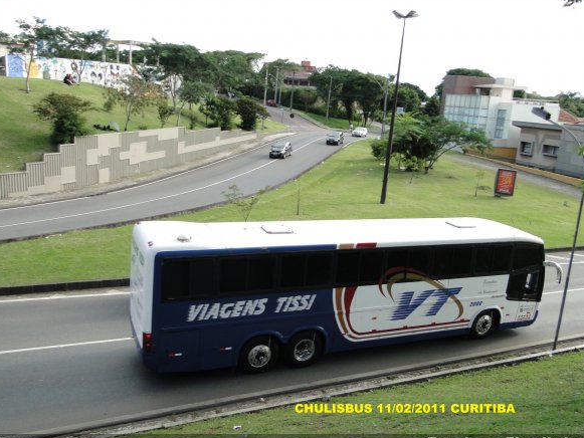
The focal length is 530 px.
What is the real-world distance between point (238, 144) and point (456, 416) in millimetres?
47985

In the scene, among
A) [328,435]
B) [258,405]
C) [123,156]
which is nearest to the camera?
[328,435]

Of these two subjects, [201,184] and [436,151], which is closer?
[201,184]

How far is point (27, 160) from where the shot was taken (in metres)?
30.1

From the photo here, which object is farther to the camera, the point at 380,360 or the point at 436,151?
the point at 436,151

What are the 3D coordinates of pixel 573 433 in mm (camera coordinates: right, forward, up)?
(4045, 7713, -3085)

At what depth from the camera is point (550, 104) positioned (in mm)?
62506

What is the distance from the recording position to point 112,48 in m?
57.6

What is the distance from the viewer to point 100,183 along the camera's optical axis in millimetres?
33264

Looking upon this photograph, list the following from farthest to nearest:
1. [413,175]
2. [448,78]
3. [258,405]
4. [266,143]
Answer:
[448,78]
[266,143]
[413,175]
[258,405]

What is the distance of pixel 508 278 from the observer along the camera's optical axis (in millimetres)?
13473

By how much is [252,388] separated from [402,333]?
12.8 feet

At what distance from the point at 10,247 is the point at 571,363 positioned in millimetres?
17327

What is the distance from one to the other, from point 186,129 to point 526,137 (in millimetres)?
38604

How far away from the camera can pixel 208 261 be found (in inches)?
395

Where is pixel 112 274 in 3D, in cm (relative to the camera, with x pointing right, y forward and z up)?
(-546, 1607, -169)

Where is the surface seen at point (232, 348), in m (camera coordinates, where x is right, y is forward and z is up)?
(-1.18, 10.55, -2.56)

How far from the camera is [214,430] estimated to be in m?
8.53

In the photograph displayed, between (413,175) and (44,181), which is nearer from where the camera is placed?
(44,181)

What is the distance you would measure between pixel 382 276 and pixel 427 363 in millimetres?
2285

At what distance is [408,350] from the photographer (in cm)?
1285

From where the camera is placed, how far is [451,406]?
9.27 meters

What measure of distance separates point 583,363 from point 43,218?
21.7m
